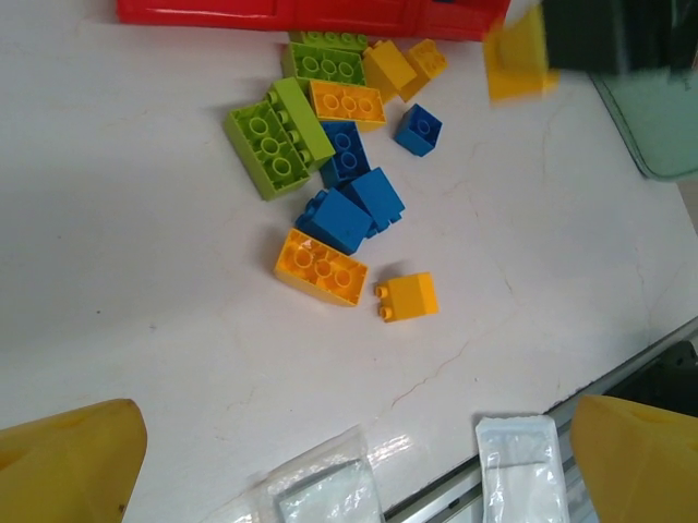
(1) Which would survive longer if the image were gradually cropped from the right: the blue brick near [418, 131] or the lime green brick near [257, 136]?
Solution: the lime green brick
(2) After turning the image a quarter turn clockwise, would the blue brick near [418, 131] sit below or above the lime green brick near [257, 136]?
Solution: below
